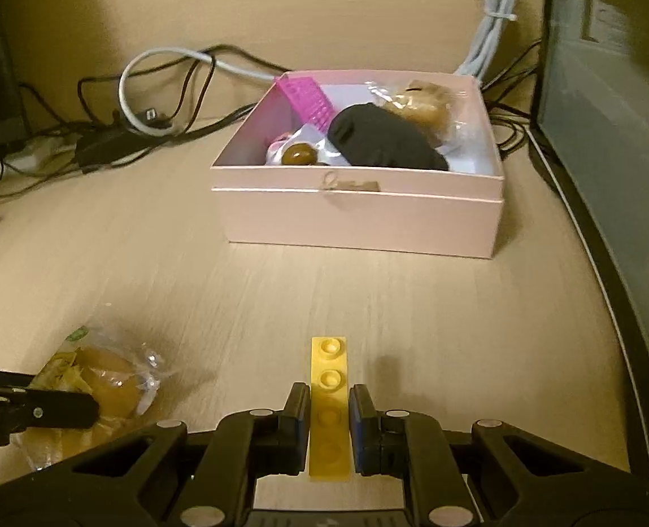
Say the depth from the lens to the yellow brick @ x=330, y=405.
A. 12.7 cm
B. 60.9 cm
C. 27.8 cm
A
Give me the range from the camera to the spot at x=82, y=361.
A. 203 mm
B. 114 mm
A
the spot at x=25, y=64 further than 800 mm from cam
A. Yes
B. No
B
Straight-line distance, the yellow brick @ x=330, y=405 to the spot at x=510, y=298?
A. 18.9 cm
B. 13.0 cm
A
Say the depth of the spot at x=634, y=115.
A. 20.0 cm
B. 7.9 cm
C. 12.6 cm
A
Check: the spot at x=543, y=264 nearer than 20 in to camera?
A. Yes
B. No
A
